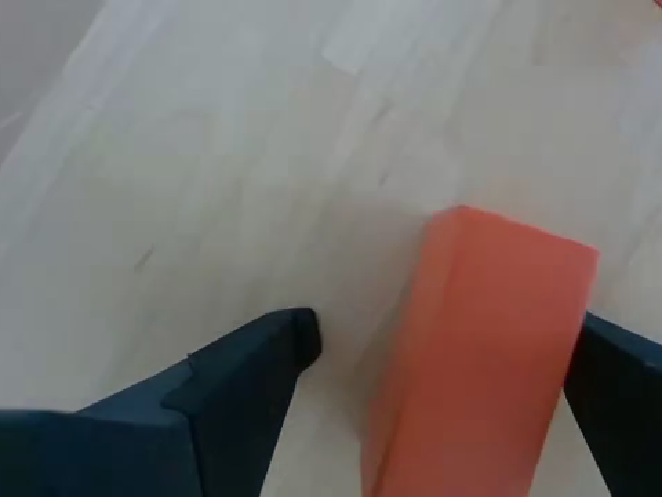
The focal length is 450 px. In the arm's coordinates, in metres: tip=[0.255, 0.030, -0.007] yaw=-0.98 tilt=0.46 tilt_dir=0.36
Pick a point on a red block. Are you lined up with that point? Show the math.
Red block: at (487, 347)
Where the gripper would land: (421, 331)
Error right in the picture ≈ 0.009 m
Error up in the picture ≈ -0.003 m
Picture right, in the arm's axes = (cos(yaw), sin(yaw)) = (cos(-0.98), sin(-0.98)) = (0.557, -0.830)
Picture up, in the arm's axes = (-sin(yaw), cos(yaw)) = (0.830, 0.557)
Move = error right × picture right + error up × picture up = 0.009 × (0.557, -0.830) + (-0.003) × (0.830, 0.557) = (0.003, -0.009) m
Goal = tip + move = (0.255, 0.030) + (0.003, -0.009) = (0.258, 0.021) m
Length of the move = √(0.003² + (-0.009)²) = 0.009 m
Lined up (within 0.02 m)? 0.009 < 0.02, so yes
